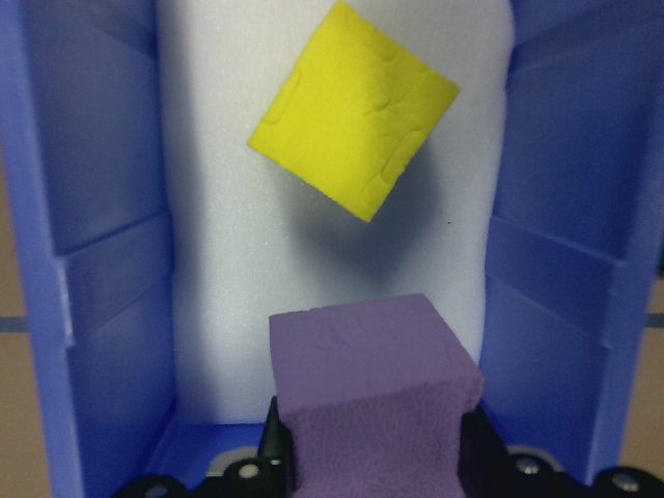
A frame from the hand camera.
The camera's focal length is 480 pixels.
estimated width of the yellow foam block at 358,104 (m): 0.054
the purple block at 379,383 depth value (m): 0.135
